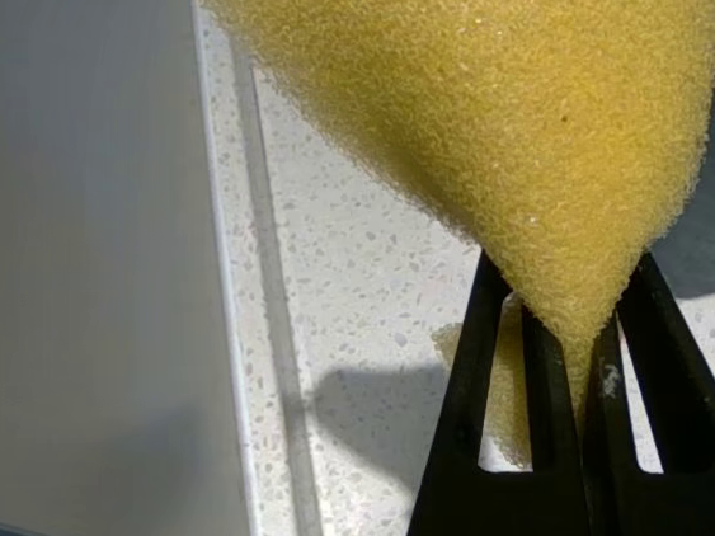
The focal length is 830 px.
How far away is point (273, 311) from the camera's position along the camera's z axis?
324 millimetres

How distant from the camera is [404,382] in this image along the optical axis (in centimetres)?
34.8

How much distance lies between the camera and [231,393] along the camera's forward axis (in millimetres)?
299

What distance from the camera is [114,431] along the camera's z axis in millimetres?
199

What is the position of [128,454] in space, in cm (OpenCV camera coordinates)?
(-5.2, 4.3, 20.4)

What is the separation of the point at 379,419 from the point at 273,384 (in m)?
0.056

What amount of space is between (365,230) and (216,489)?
0.487 ft

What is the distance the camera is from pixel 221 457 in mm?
272

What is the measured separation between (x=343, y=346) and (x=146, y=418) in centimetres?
14.2

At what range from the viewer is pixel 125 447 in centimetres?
20.3

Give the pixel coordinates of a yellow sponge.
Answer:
(467, 0)

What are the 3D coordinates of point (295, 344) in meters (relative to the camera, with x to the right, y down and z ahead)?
(-0.024, 0.032, 0.356)

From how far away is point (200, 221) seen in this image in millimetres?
304

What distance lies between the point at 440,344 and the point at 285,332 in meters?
0.065

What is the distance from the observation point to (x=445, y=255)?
363 millimetres
